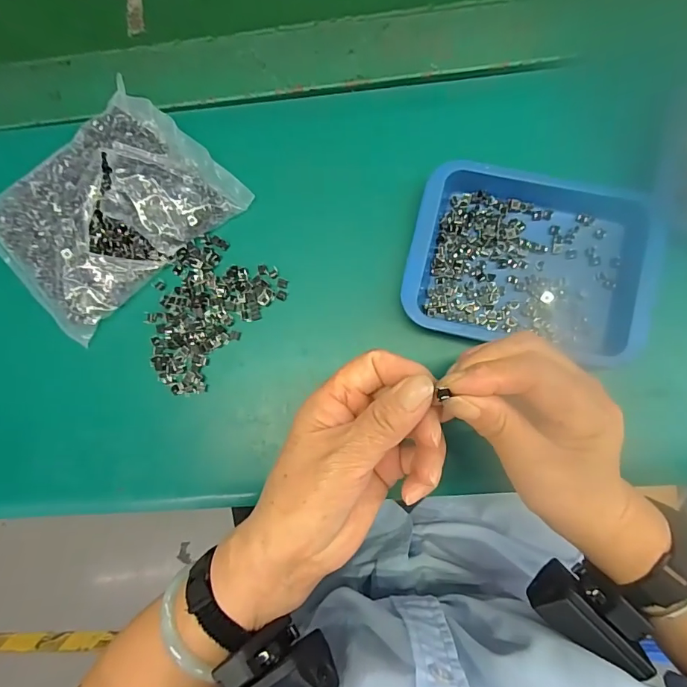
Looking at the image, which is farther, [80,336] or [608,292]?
[80,336]

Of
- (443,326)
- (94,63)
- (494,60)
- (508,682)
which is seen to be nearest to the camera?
(508,682)

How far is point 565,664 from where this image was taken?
0.710ft

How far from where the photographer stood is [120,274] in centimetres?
32.9

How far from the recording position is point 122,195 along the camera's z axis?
312mm

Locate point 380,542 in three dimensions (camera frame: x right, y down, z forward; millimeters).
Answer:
(35, 189, 400)

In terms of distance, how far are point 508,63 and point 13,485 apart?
3.785ft

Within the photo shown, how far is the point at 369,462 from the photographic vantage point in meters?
0.20

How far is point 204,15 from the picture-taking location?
0.38 meters

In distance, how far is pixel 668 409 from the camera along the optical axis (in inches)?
11.30

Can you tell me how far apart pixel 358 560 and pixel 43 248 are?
355 millimetres

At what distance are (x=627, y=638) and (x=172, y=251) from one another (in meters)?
0.38

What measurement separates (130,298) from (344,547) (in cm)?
24.0

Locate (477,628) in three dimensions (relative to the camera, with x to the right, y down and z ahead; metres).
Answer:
(0.082, 0.176, 0.256)

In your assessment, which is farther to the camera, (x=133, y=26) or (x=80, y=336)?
(x=133, y=26)

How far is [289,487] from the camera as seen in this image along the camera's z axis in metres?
0.20

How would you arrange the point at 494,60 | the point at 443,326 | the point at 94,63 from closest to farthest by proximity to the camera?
the point at 443,326 < the point at 494,60 < the point at 94,63

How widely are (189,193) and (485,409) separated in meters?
0.26

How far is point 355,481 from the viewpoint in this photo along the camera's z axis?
0.20 metres

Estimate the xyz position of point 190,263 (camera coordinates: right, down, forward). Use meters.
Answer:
(-0.112, -0.057, 0.332)

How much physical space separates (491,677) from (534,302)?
0.733 feet

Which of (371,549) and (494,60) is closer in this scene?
(494,60)

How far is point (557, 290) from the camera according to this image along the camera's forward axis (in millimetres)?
300
